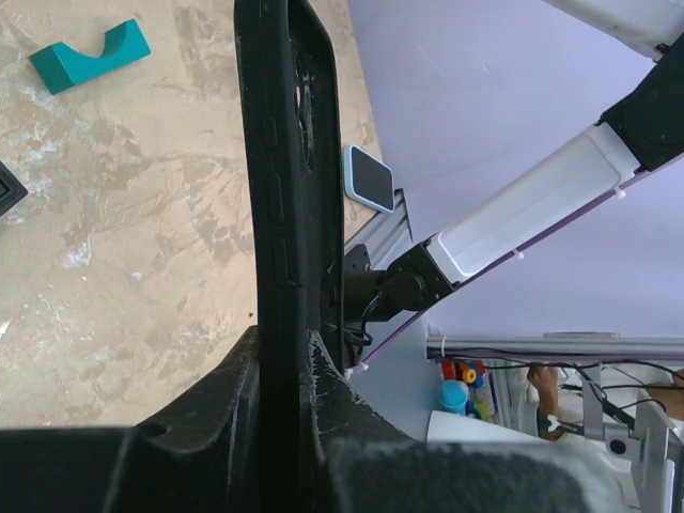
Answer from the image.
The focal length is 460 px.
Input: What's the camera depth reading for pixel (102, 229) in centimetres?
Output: 30.5 centimeters
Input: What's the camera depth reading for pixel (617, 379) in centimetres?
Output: 79.1 centimeters
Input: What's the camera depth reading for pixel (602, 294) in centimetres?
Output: 74.5 centimeters
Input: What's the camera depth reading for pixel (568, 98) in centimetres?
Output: 65.5 centimeters
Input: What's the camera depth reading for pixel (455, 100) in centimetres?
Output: 72.1 centimeters
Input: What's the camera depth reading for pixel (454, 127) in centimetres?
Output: 73.7 centimeters
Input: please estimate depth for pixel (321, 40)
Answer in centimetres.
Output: 13.9 centimeters
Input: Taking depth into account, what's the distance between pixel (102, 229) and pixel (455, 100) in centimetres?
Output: 58.1 centimeters
